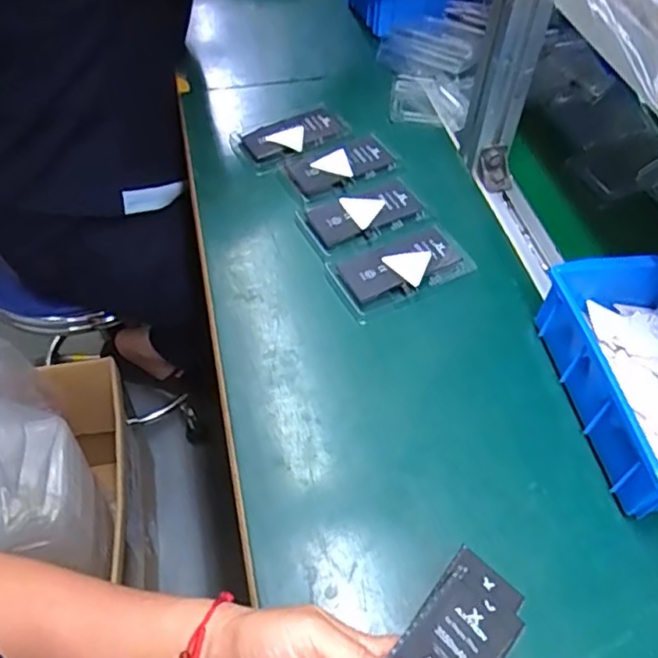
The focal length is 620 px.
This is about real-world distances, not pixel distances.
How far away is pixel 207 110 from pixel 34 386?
1.621ft

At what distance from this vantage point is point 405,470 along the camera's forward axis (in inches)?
18.21

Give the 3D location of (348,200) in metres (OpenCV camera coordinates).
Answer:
(0.019, -0.129, 0.621)

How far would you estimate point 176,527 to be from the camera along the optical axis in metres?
1.162

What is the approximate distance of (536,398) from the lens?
1.632 feet

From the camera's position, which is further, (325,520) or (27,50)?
(27,50)

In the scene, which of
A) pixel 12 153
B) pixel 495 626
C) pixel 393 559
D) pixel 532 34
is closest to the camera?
pixel 495 626

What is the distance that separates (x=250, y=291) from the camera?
21.98 inches

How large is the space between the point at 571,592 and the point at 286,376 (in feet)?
0.848

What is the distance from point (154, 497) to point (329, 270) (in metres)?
0.825

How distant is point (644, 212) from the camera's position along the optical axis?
643 millimetres

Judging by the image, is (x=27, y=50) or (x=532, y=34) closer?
(x=532, y=34)

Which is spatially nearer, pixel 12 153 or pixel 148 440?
pixel 12 153

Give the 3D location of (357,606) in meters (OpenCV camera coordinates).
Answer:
(0.019, 0.183, 0.406)

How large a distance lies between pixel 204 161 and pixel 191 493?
0.728 m

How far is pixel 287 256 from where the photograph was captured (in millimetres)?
581

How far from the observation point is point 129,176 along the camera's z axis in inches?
30.53

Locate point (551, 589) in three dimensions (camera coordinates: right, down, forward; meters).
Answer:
(0.149, 0.175, 0.413)

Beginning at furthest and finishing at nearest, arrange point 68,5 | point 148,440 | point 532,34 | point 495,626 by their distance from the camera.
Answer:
1. point 148,440
2. point 68,5
3. point 532,34
4. point 495,626

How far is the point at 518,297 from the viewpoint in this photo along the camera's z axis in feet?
1.843

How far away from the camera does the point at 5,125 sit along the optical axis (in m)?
0.714

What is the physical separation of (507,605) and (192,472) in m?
0.933

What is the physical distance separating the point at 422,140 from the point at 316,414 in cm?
36.8
